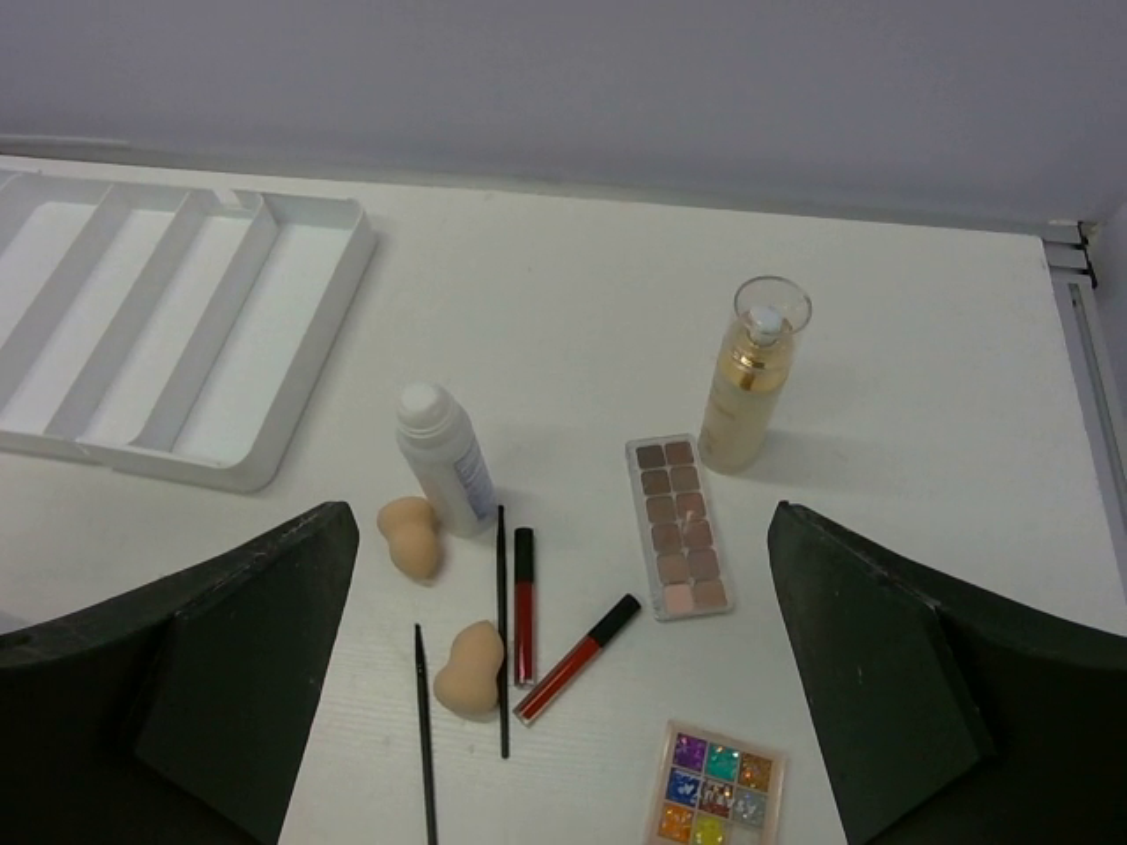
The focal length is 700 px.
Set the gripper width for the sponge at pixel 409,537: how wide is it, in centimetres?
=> 3.5 cm
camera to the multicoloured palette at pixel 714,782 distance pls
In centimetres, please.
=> 39.4 cm
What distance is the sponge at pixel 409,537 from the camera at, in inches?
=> 17.8 in
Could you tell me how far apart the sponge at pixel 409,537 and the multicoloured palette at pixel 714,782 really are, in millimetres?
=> 235 mm
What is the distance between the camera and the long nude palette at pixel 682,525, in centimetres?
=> 47.5 cm
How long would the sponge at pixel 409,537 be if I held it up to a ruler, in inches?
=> 2.3 in
